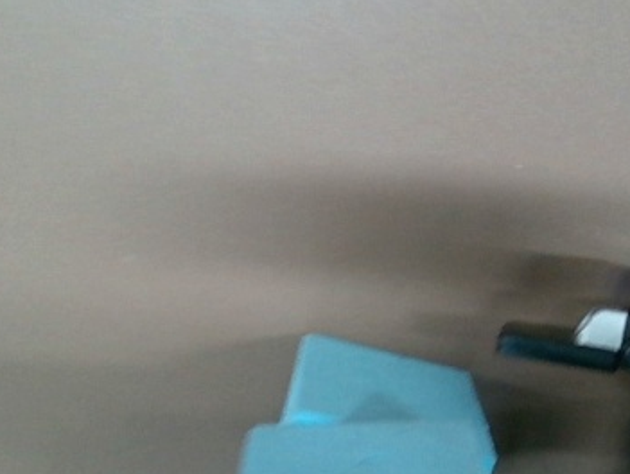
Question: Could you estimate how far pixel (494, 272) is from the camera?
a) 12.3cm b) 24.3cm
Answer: b

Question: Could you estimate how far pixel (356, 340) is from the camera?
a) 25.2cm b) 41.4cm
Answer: a

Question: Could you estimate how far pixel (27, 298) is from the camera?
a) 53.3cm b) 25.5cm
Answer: b

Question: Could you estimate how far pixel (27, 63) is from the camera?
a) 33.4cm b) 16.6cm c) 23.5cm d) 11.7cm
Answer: c

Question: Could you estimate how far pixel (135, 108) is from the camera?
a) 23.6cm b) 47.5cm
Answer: a

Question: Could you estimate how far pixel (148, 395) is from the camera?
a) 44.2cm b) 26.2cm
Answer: b

